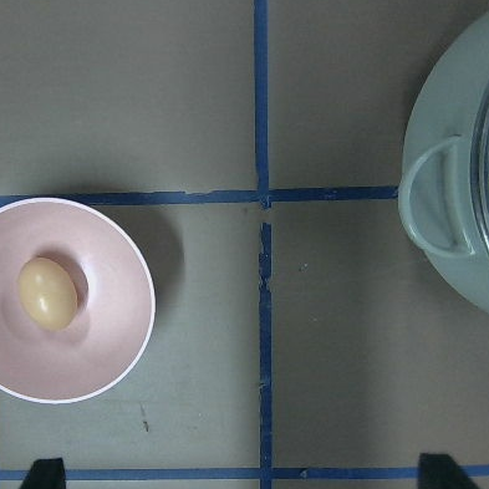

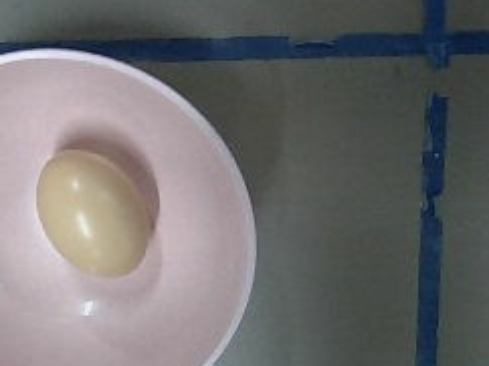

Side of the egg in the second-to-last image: left.
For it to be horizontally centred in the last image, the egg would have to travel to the right.
